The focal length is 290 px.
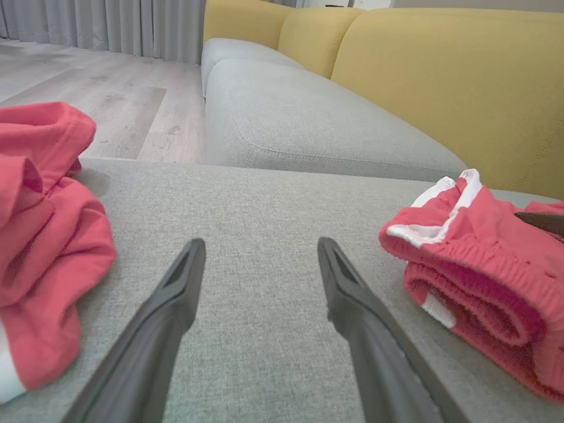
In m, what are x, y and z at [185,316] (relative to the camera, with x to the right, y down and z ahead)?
(-0.027, 0.030, 0.078)

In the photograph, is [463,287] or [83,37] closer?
[463,287]

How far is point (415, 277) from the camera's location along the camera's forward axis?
16.3 centimetres

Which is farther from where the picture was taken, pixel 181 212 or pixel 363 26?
pixel 363 26

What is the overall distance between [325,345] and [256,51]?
1918mm

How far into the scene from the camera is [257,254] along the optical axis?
0.190 metres

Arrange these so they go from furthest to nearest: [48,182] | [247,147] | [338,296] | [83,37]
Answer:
[83,37]
[247,147]
[48,182]
[338,296]

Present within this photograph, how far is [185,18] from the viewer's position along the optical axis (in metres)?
2.864

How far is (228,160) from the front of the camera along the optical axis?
0.542 m

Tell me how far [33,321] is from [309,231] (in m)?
0.175

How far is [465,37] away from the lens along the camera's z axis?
784 mm

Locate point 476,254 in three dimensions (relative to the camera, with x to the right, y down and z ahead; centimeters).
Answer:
(9.1, 2.0, 14.0)

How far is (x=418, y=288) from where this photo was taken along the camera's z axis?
173mm

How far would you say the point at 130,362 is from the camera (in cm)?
5.7

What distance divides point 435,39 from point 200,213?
975 millimetres

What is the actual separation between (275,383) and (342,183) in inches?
10.09

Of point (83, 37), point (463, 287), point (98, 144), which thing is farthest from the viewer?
point (83, 37)

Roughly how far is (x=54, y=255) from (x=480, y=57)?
92.8 cm

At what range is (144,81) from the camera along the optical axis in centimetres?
202.9

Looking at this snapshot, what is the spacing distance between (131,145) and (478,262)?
1254 millimetres

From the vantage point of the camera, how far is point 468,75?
752 mm

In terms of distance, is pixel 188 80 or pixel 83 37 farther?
pixel 83 37

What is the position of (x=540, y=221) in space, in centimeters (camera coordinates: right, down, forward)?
(19.6, 0.8, 22.6)
